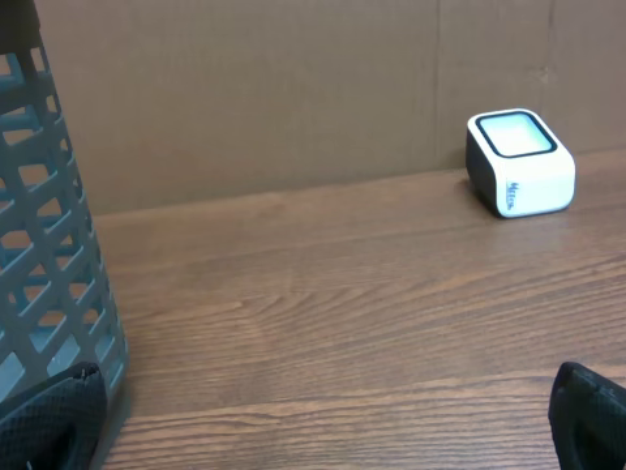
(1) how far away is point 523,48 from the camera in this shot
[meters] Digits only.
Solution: 0.551
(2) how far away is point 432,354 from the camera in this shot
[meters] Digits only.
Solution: 0.321
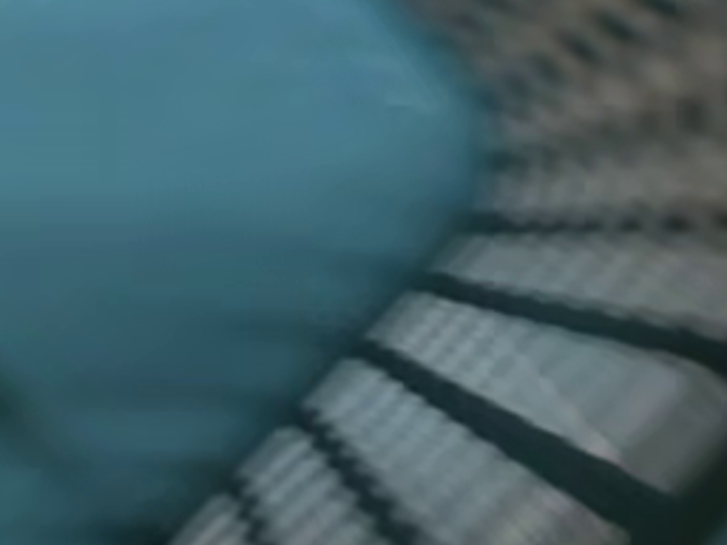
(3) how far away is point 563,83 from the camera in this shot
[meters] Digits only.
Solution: 0.315
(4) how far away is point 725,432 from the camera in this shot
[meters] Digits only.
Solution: 0.169
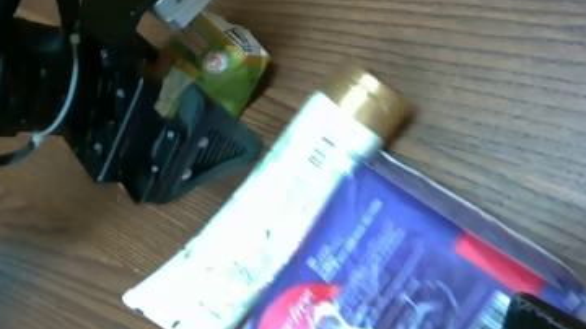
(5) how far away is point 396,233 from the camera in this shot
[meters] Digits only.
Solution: 0.266
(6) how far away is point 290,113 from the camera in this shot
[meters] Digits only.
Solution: 0.360
